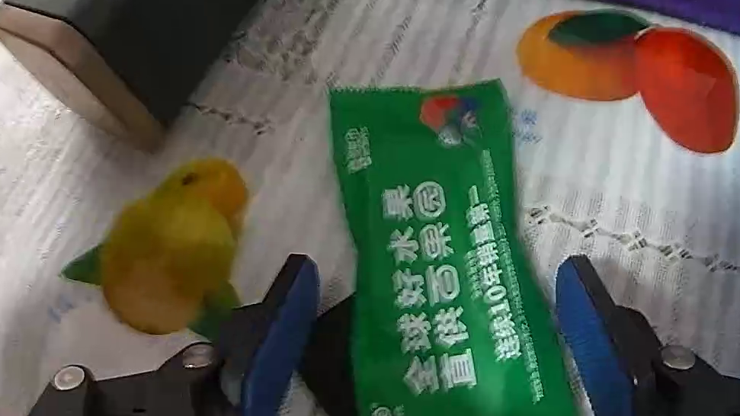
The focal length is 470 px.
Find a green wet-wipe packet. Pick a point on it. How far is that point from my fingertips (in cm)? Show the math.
Where the fingertips would meet: pixel (440, 273), depth ~ 12.9 cm
Green wet-wipe packet: pixel (462, 391), depth ~ 10.6 cm
Forward = object depth - fingertip depth = 10.6 - 12.9 = -2.3 cm
Right of the fingertips ~ 0.5 cm
Down from the fingertips ~ 2.5 cm
Distance = sqrt(forward**2 + right**2 + down**2) = sqrt((-2.3)**2 + 0.5**2 + 2.5**2) = 3.4 cm
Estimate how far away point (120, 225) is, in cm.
13.5
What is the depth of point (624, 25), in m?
0.161
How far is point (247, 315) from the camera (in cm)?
8.7
